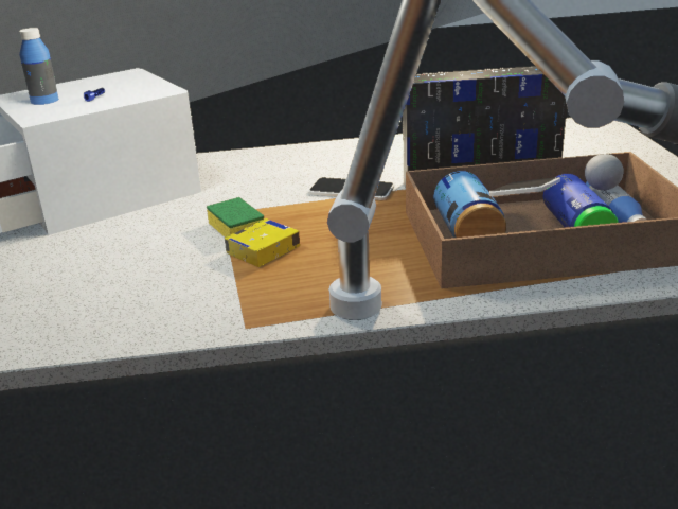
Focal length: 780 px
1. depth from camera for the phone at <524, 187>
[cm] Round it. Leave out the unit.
112
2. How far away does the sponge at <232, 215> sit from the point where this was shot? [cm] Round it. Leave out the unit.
126
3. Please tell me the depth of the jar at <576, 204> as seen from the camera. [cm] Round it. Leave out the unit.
116
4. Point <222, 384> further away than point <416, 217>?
Yes.
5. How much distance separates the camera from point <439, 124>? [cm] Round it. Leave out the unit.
133
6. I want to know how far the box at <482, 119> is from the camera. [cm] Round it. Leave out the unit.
133
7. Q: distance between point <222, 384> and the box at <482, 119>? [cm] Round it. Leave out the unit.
100
